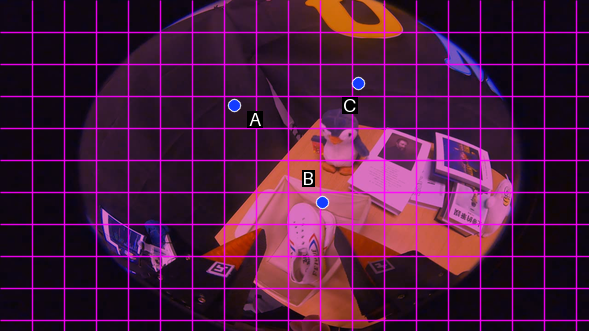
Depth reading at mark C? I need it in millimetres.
About 489mm
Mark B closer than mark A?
Yes
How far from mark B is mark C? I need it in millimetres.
About 555mm
